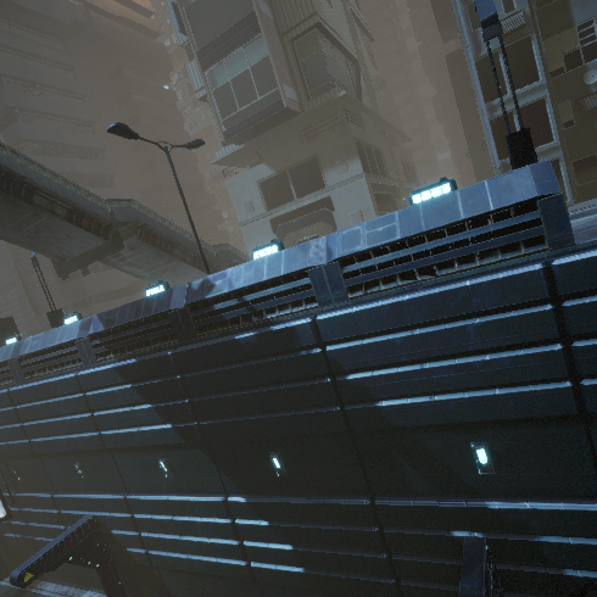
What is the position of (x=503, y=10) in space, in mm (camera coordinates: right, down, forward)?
(10024, -14030, 19037)

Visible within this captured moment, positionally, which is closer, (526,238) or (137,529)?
(526,238)

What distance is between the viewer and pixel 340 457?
480 inches

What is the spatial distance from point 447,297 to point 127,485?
54.0 ft

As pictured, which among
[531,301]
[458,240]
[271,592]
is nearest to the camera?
[531,301]

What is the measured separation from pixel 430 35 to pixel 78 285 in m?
67.8

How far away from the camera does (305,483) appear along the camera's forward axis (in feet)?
42.9

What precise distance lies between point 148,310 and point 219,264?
952cm

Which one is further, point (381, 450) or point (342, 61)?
point (342, 61)

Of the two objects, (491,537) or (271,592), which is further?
(271,592)

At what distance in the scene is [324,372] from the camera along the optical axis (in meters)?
11.5

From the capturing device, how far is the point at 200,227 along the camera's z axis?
185 feet

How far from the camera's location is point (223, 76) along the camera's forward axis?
2965 cm

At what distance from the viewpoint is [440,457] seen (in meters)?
10.7

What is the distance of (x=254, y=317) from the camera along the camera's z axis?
1289 centimetres

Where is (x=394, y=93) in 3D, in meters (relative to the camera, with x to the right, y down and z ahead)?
(19.51, -41.64, 79.61)

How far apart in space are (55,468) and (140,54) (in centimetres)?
5241

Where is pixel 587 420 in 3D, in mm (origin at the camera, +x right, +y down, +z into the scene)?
(6900, 2920, 9029)

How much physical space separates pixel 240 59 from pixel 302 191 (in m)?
10.3

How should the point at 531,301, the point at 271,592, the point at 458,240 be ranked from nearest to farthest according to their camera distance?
the point at 531,301
the point at 458,240
the point at 271,592

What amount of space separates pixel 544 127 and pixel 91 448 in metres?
26.7

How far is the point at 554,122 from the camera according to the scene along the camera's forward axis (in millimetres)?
18903

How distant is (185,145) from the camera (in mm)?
17224
